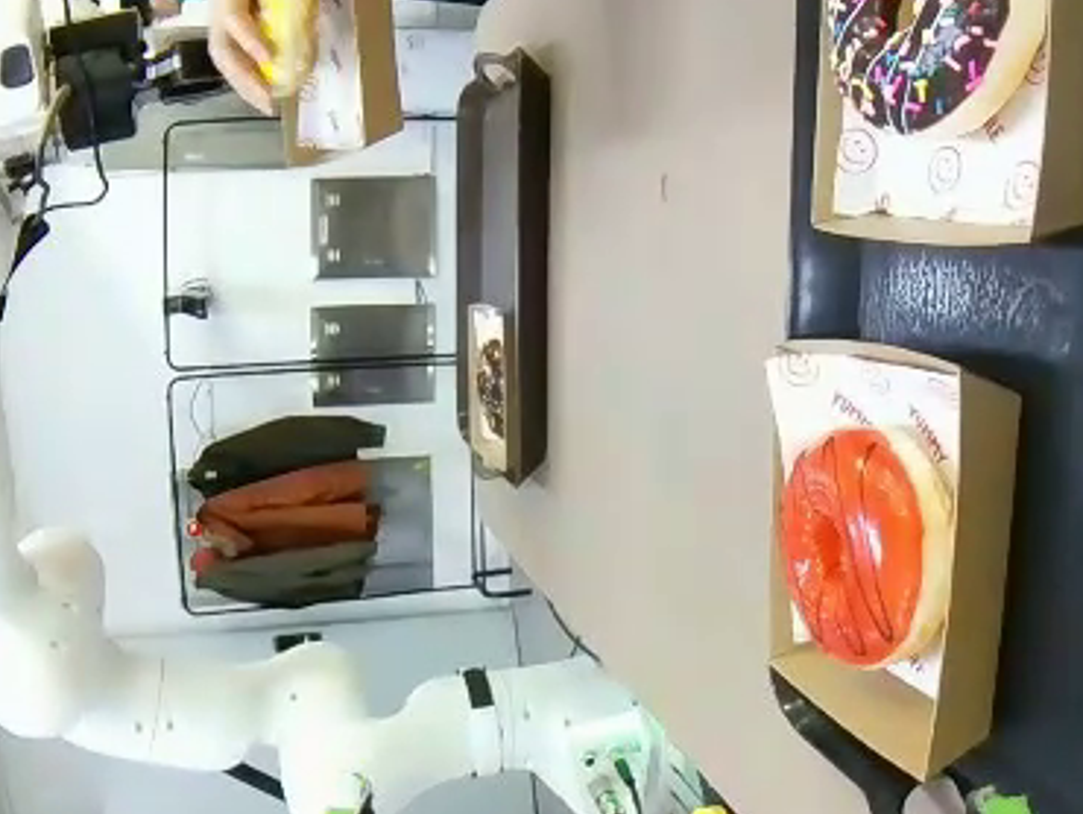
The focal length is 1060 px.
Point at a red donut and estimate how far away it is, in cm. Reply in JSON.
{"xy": [864, 519], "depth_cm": 38.1}
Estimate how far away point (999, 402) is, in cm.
33.5
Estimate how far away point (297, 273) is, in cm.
388.7
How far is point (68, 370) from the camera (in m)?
3.618
